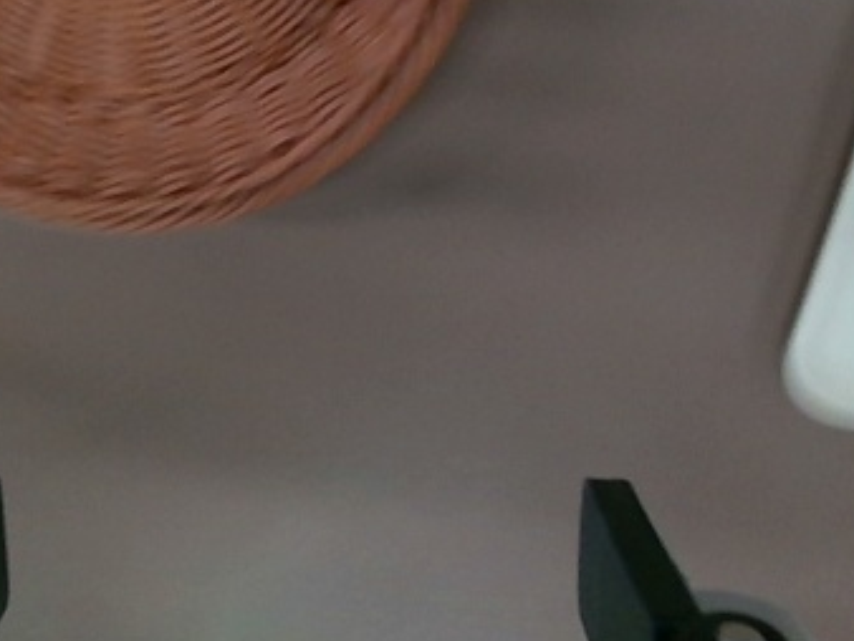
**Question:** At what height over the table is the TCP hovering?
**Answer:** 10.2 inches

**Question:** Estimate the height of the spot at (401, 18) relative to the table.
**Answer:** 1.8 inches

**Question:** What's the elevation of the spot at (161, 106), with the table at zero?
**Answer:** 0.7 inches

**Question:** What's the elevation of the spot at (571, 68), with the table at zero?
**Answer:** 0.0 inches

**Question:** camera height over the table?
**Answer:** 15.2 inches

